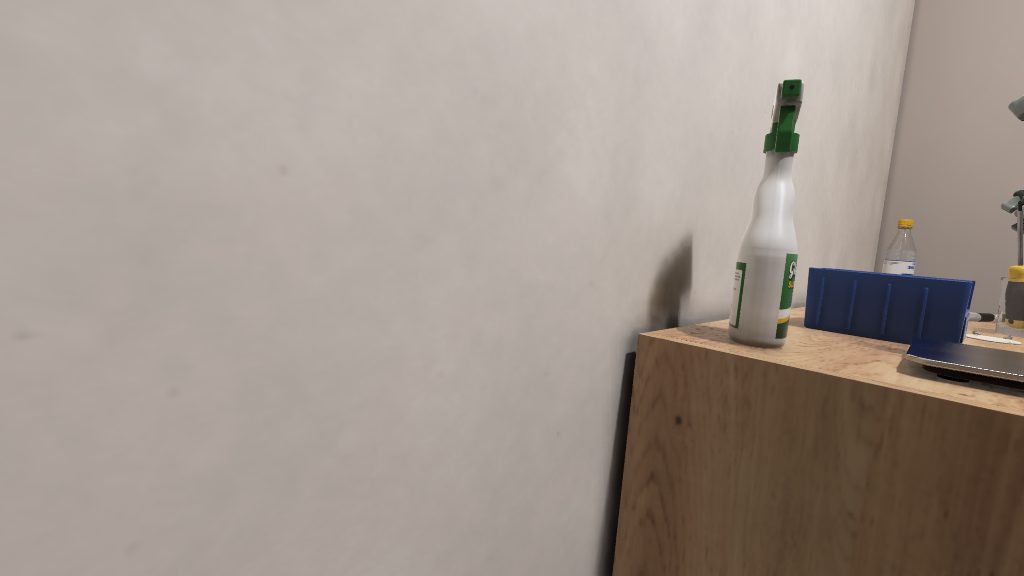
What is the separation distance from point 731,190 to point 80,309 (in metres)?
0.722

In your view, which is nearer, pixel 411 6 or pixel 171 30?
pixel 171 30

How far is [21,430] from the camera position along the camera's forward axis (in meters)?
0.213

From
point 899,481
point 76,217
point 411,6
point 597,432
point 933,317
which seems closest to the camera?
point 76,217

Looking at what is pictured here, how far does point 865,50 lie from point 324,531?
1453 millimetres

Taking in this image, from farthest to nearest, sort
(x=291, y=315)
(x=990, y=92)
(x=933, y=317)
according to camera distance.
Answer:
1. (x=990, y=92)
2. (x=933, y=317)
3. (x=291, y=315)

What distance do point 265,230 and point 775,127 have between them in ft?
1.682

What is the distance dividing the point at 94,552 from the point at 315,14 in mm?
291

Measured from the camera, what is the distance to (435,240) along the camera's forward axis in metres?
0.356

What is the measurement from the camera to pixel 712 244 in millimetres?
696

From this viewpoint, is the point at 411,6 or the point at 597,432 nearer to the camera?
the point at 411,6

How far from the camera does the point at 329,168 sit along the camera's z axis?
294mm

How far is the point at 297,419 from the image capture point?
30.0 centimetres

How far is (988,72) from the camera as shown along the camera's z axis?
1.430 meters

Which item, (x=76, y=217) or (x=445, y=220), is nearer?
(x=76, y=217)

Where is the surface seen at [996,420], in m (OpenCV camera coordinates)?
(0.344, 0.094, 0.359)

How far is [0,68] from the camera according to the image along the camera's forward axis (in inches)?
7.70

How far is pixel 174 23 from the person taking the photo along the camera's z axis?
0.764 feet

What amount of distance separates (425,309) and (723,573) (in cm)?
40.1

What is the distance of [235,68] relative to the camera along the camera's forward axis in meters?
0.253

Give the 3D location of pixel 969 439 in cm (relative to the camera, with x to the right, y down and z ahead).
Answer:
(33.4, 11.1, 36.9)

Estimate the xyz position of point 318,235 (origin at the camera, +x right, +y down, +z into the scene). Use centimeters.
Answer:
(-11.3, -3.1, 29.5)

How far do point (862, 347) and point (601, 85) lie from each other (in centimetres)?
42.6
